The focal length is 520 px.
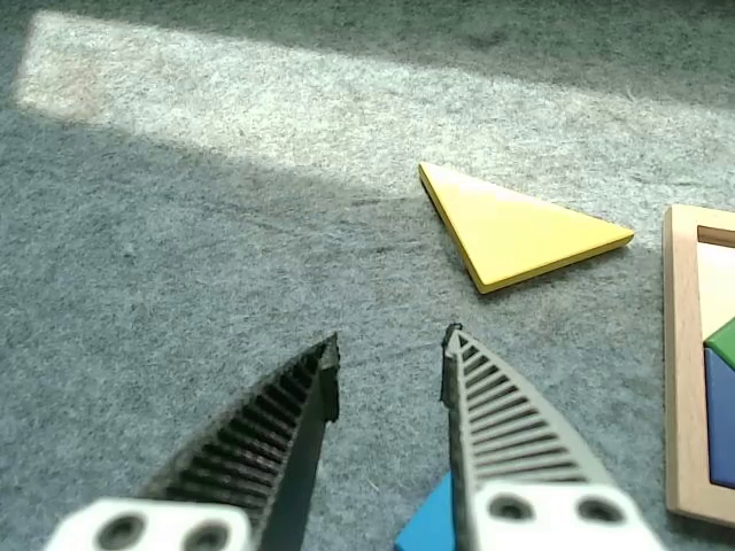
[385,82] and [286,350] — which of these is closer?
[286,350]

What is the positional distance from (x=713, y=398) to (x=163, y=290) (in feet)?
0.693

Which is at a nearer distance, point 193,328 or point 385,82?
point 193,328

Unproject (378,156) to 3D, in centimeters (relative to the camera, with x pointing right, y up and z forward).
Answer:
(0.5, 5.7, 24.9)

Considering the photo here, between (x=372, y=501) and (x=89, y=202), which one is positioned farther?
(x=89, y=202)

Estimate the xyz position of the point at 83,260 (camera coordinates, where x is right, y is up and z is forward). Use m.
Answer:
(-0.124, 0.007, 0.228)

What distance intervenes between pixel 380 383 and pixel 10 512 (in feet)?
0.448

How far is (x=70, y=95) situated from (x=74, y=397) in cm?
17.0

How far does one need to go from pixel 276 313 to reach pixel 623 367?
13.5 centimetres

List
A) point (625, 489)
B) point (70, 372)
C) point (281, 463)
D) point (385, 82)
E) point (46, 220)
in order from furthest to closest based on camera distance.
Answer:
point (385, 82) → point (46, 220) → point (70, 372) → point (625, 489) → point (281, 463)

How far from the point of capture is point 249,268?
8.75 inches

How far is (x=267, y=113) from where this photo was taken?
266 mm

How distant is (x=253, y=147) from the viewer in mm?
255

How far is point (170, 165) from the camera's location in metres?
0.252

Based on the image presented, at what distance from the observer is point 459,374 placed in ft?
0.340

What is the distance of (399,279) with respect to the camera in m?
0.216

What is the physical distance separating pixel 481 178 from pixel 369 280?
0.074m

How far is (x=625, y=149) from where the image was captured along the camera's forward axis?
24.4 centimetres

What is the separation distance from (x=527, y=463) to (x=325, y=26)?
0.918ft

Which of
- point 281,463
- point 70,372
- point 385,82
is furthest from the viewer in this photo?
point 385,82

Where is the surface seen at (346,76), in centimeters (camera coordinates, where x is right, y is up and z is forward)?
(-1.1, 10.6, 27.6)

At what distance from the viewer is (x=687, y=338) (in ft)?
0.623

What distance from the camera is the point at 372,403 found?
192 millimetres
